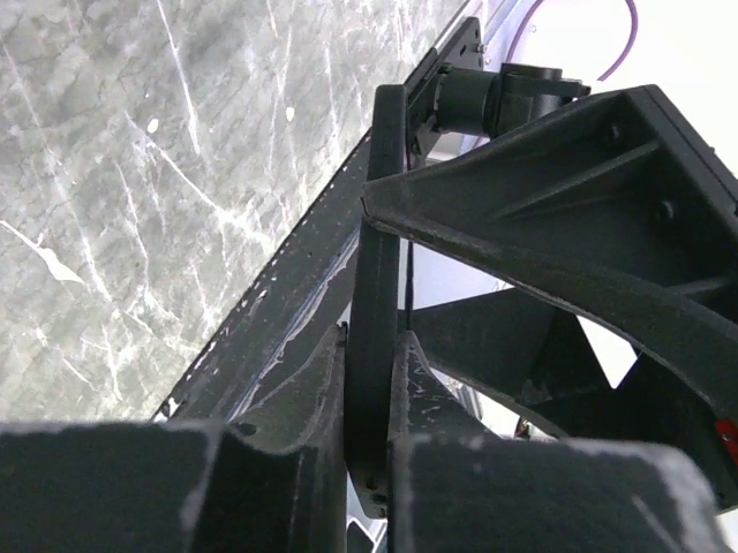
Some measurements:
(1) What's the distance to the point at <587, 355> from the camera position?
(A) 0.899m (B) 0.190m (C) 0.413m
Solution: (B)
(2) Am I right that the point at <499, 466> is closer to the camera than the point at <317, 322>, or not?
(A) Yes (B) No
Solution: (A)
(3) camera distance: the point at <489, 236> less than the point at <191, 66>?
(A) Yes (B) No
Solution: (A)
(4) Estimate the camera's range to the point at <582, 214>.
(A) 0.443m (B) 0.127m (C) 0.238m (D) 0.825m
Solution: (B)
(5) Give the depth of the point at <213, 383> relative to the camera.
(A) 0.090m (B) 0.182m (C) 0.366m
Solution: (C)
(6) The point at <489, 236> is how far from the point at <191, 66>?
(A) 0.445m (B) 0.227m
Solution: (B)
